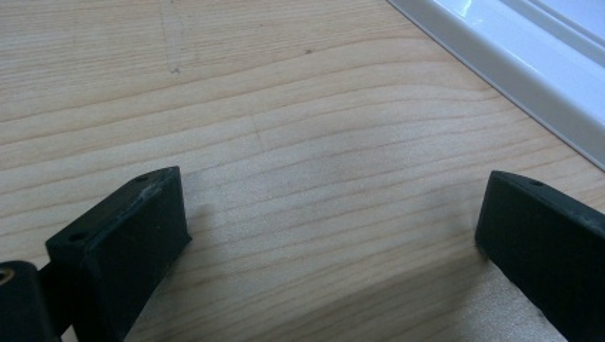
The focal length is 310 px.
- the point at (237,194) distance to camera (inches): 4.0
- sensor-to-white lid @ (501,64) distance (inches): 4.7
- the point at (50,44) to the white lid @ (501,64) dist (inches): 7.3
